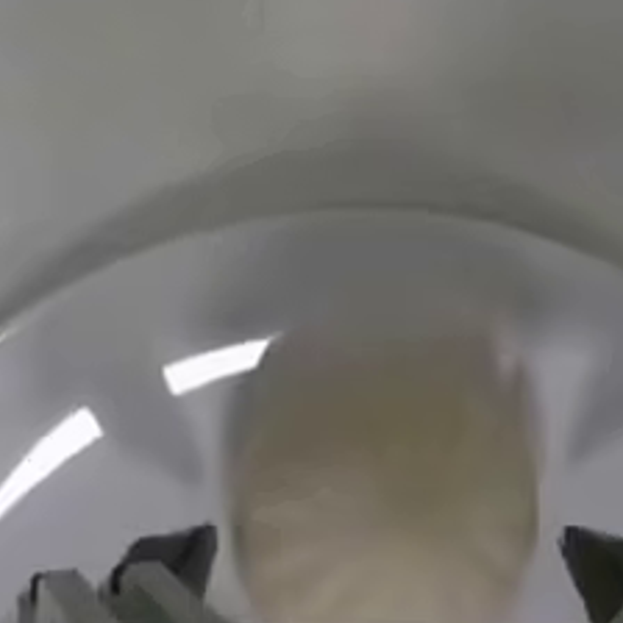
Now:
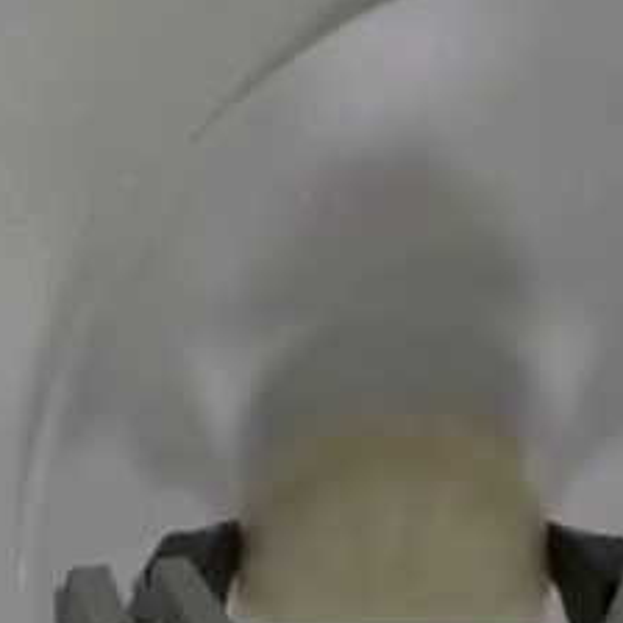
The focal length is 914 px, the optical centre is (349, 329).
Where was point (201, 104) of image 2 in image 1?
out of view
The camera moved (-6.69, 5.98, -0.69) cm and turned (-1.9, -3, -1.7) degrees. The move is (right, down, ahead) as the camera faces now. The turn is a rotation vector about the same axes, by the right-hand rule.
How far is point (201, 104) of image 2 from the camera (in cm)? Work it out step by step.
Same point in image 1: out of view, so can't triangulate
Estimated depth ~ 24.7 cm
